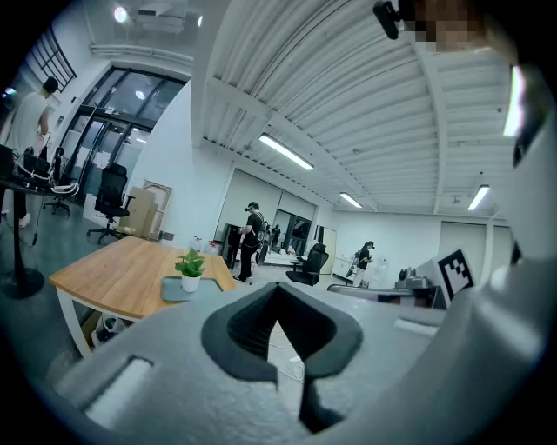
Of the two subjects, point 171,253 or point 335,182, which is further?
point 335,182

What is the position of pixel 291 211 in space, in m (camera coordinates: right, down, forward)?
(0.444, -0.339, 4.735)

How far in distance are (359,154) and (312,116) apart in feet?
3.73

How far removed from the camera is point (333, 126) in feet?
5.50

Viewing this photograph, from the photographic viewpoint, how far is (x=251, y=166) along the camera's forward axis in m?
3.55

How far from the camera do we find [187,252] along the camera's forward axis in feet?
3.73

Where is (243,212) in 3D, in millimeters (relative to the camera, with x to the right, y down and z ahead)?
(-1029, -245, 3719)

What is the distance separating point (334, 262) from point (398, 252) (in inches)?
90.48

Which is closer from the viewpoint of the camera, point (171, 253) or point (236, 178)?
point (171, 253)

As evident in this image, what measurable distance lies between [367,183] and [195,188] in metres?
4.35

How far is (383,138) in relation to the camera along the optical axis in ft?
4.90

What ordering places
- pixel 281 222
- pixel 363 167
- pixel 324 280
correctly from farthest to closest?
pixel 281 222 → pixel 324 280 → pixel 363 167

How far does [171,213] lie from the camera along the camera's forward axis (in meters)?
2.58

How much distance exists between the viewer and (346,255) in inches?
185.61

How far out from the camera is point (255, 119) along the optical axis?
6.285 ft

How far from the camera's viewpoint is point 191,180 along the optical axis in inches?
110.12

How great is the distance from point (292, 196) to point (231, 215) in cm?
228.5

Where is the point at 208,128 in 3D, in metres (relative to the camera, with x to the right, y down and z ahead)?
(-1.549, -2.049, 2.338)

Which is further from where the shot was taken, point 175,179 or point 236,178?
point 236,178

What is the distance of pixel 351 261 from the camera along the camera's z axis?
14.204 ft

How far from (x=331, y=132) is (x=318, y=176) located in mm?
1667

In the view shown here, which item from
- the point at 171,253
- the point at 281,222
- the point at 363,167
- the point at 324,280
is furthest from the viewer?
the point at 281,222

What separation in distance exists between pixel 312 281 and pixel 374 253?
10.697ft
